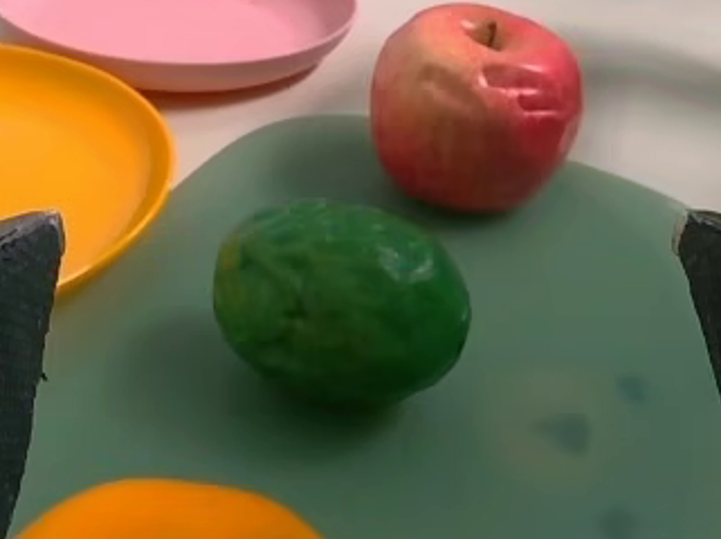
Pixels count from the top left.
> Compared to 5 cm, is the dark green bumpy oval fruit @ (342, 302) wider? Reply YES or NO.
YES
